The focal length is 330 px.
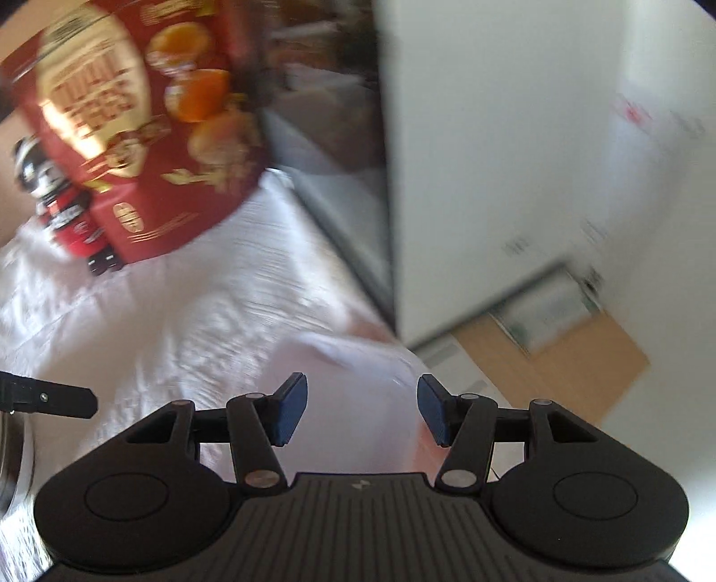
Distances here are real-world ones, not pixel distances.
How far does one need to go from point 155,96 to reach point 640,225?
49.5 cm

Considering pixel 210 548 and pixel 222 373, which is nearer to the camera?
pixel 210 548

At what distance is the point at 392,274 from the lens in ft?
0.64

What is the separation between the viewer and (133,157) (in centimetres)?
27.9

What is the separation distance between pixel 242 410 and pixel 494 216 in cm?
17.9

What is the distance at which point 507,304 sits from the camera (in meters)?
0.27

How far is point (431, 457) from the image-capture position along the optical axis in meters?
0.20

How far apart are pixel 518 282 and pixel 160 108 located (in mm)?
414

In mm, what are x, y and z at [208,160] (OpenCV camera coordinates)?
(-189, -174, 354)

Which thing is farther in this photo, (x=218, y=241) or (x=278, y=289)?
(x=218, y=241)

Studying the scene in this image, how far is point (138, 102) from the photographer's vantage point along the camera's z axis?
25.4 centimetres

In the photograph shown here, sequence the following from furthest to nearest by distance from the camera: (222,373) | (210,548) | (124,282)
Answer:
(124,282)
(222,373)
(210,548)

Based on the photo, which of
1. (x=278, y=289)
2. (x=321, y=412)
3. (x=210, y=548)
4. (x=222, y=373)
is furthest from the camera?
(x=278, y=289)

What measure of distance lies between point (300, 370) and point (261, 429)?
0.582 ft

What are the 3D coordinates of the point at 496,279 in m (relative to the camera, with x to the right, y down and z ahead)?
(0.105, -0.018, 0.245)

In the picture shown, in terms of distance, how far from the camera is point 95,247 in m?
0.35

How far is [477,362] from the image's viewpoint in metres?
0.25

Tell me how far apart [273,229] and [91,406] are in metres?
0.27

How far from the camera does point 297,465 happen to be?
0.21 m

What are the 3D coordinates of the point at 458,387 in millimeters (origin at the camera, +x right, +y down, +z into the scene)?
(73, 63, 238)

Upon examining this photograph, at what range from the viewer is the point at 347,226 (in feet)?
0.78

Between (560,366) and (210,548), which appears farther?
(560,366)

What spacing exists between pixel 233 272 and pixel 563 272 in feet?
1.09
